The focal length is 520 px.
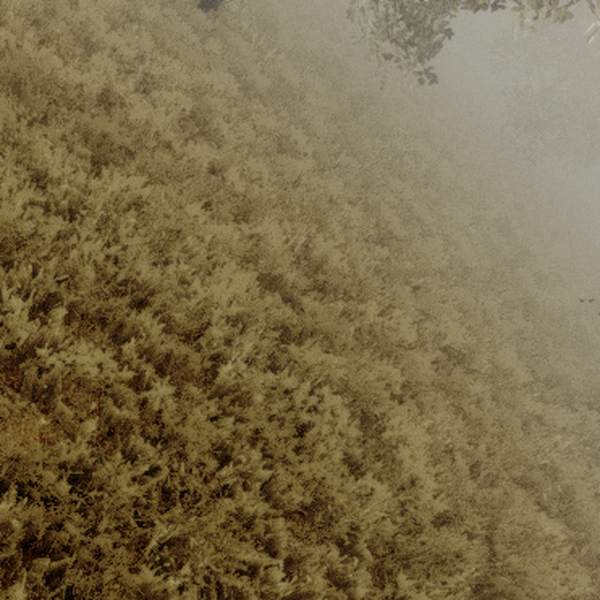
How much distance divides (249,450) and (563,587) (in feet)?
12.5

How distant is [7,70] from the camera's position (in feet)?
16.4

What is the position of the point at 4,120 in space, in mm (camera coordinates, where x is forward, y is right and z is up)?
(4287, -2605, 1578)

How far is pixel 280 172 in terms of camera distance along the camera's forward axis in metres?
8.54

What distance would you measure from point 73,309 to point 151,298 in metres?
0.70

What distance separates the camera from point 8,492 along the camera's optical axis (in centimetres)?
269

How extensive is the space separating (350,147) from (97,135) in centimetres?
769

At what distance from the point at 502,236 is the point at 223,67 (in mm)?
9703

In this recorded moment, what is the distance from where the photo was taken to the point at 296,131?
9.64m

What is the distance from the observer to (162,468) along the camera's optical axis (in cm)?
342

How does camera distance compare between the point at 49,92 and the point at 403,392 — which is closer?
the point at 49,92

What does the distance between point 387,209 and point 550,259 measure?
11.5 meters

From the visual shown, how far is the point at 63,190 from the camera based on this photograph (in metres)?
4.79

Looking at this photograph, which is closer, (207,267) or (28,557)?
(28,557)

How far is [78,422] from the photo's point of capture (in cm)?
351

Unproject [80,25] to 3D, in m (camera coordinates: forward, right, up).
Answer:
(7.01, -3.07, 3.80)

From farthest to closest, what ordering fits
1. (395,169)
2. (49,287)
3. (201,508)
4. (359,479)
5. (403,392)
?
1. (395,169)
2. (403,392)
3. (359,479)
4. (49,287)
5. (201,508)

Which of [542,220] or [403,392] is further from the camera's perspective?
[542,220]

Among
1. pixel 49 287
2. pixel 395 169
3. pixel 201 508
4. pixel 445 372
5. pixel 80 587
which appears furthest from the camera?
pixel 395 169

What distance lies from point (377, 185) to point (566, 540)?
7.18 meters

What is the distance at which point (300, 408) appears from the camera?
207 inches

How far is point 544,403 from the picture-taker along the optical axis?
32.1 feet

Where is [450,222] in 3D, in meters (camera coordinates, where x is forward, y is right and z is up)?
(13.68, 3.55, 1.85)
